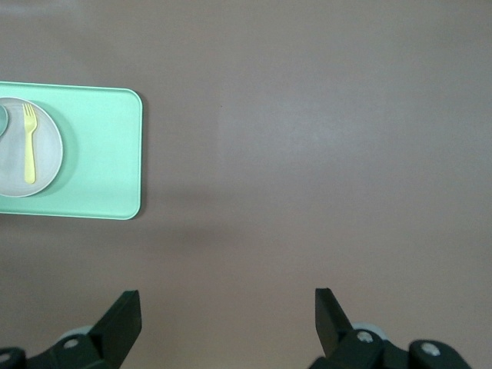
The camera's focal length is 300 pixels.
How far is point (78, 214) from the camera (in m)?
0.620
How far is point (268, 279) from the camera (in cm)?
63.5
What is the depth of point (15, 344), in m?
0.649
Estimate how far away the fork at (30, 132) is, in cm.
60.8
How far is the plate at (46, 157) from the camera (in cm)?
61.0
